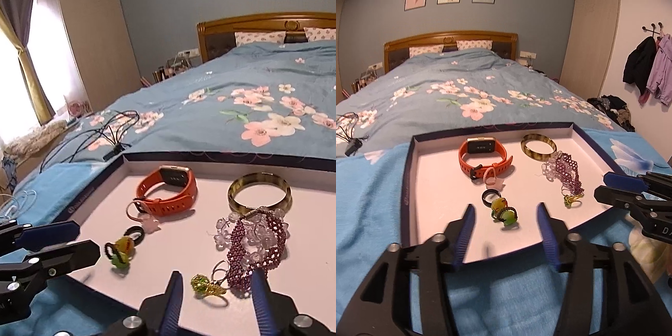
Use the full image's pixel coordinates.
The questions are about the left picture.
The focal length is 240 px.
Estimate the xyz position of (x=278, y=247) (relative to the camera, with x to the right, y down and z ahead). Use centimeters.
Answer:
(8.1, 5.7, 15.7)

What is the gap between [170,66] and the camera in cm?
251.8

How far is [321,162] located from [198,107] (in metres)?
0.474

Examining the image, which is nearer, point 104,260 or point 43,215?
point 104,260

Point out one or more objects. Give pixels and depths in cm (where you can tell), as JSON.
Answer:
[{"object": "orange smartwatch", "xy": [167, 190], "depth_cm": 28.0}, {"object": "black ring", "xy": [136, 235]}, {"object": "gold-green ring", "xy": [208, 287]}, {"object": "brown bangle", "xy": [259, 191]}]

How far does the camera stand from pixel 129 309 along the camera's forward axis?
132 millimetres

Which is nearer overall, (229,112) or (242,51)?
(229,112)

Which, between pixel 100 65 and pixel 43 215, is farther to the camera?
pixel 100 65

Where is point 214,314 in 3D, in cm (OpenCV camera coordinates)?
(2.8, 9.6, 13.6)

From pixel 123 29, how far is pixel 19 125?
1587mm

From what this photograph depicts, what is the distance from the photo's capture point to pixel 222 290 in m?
0.148

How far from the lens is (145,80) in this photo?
2.909 m

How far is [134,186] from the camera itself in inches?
12.28

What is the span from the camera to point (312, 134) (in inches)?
16.70

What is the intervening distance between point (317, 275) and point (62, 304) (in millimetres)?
219

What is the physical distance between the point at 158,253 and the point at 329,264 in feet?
0.467

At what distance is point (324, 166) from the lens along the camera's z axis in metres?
0.199

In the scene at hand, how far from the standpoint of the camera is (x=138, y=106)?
1.149 meters
